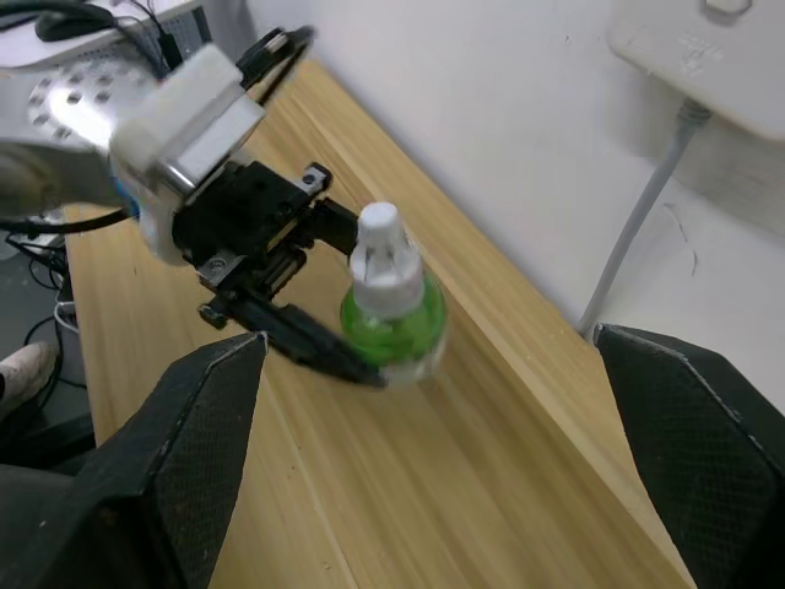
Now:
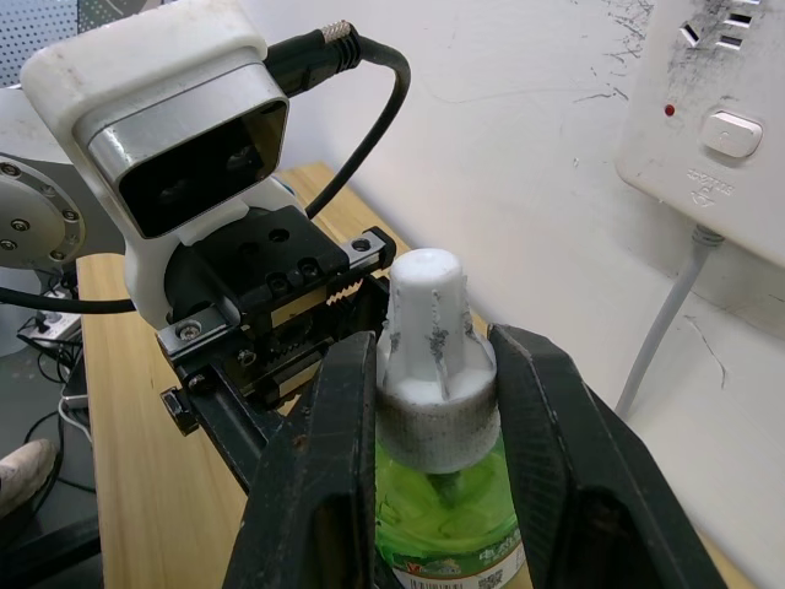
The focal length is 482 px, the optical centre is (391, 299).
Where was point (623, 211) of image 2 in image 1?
[613, 94]
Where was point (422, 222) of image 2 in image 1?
[410, 117]
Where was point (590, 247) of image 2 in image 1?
[577, 135]
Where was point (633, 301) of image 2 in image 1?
[615, 191]
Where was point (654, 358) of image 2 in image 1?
[631, 249]
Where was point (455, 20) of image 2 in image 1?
out of view
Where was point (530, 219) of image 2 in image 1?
[518, 107]
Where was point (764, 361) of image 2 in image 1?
[736, 246]
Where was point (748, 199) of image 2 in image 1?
[736, 60]
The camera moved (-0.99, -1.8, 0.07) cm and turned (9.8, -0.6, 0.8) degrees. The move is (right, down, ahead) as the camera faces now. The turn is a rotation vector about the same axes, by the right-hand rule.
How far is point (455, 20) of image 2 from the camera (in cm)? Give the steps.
In image 1: out of view, so can't triangulate
Depth by eye ≈ 34.5 cm
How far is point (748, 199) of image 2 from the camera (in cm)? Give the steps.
In image 1: (736, 60)
Lens distortion: too large to triangulate
Depth by eye ≈ 16.2 cm
